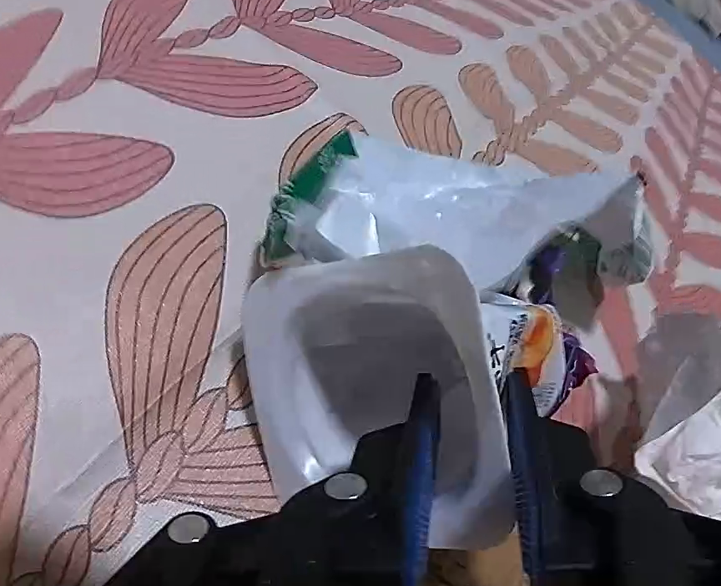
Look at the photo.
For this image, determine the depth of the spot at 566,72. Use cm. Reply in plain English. The z-distance from the camera to the spot at 566,72 is 33.3 centimeters.
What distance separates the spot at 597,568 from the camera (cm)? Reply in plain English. The z-distance from the camera to the spot at 597,568 is 6.0 centimeters.
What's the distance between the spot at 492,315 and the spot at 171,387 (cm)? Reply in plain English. The distance separating the spot at 492,315 and the spot at 171,387 is roughly 8.0 centimeters.
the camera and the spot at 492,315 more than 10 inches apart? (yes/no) no
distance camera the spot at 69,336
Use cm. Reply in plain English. The spot at 69,336 is at a depth of 11.1 centimeters.
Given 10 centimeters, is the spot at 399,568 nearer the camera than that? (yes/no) yes
